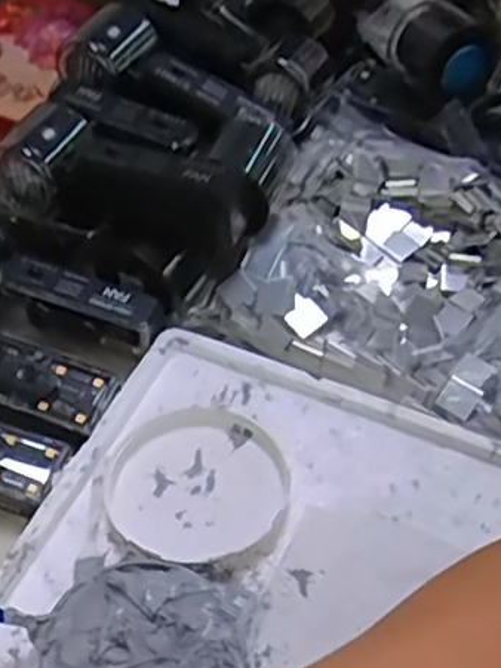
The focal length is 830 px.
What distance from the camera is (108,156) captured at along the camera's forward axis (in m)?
0.504

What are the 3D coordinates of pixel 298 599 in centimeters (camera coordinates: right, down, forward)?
(2.5, 13.5, 41.2)

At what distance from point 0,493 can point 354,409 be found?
8.18 inches

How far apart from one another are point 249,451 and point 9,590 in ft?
0.491

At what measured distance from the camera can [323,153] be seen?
21.50 inches

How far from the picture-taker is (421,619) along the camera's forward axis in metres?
0.312

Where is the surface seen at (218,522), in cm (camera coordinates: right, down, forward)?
(-1.7, 10.2, 43.8)

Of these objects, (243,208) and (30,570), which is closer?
(30,570)

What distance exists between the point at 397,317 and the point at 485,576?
0.751 ft

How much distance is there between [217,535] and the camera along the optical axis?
431 millimetres

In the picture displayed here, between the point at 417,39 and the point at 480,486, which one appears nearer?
the point at 480,486

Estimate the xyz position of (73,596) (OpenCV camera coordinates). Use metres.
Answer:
(-0.089, 0.132, 0.403)

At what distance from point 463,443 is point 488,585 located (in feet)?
0.501

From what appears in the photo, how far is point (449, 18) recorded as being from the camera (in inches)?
22.40

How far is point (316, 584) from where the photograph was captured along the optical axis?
1.363 ft

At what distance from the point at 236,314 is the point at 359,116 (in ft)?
0.648

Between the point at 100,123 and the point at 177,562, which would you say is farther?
the point at 100,123

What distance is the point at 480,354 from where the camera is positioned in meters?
0.487

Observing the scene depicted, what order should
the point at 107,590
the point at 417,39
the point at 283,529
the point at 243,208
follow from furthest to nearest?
the point at 417,39 → the point at 243,208 → the point at 283,529 → the point at 107,590

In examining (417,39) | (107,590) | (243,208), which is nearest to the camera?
(107,590)

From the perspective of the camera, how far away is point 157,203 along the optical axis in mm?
509

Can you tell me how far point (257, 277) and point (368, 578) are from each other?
0.645 feet

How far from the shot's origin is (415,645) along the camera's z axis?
0.978 ft
